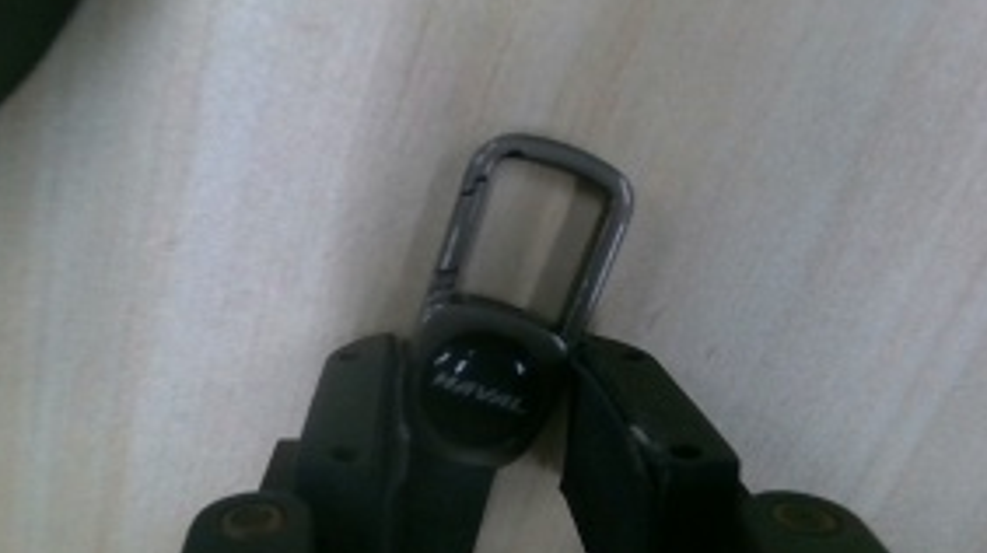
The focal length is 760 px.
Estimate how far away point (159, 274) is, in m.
0.104
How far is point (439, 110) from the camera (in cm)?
9.7
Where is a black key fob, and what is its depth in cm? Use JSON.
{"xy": [477, 404], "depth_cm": 8.7}
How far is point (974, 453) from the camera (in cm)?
11.0
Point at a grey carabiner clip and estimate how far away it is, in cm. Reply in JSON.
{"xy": [537, 229], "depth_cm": 10.1}
